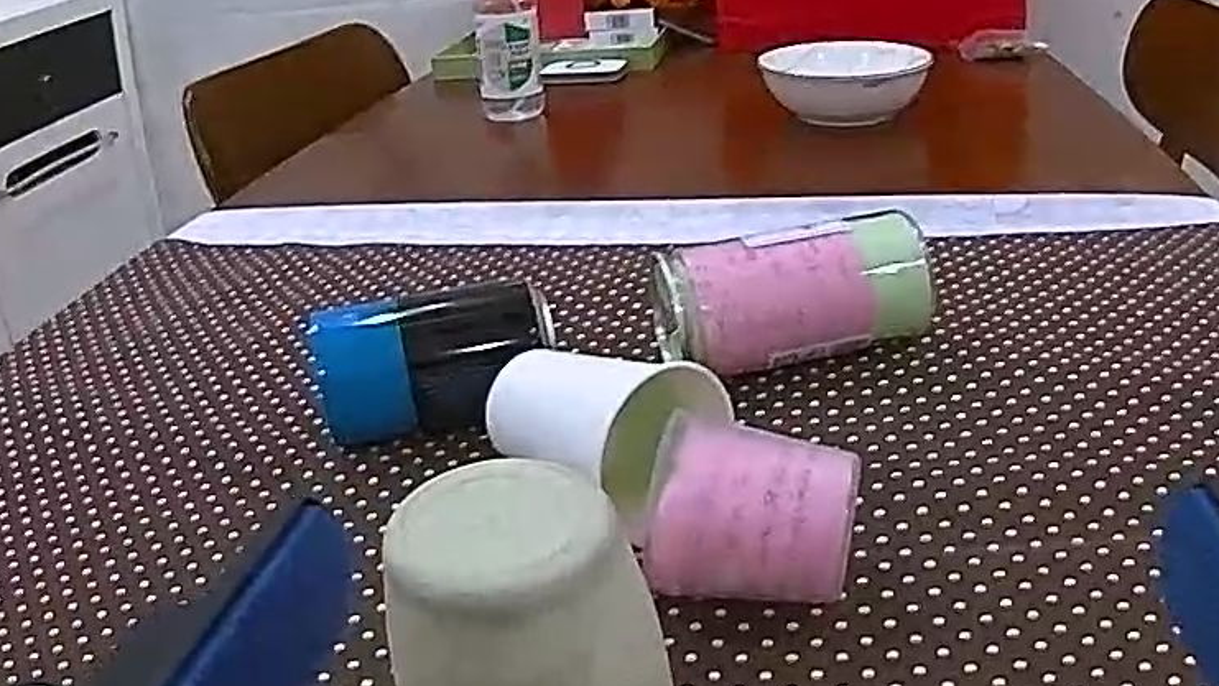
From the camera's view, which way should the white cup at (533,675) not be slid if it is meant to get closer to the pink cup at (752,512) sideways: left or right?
left
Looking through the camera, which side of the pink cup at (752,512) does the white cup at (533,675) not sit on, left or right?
right
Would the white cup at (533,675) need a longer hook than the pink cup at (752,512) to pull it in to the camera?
no
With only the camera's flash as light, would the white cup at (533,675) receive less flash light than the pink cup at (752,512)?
no
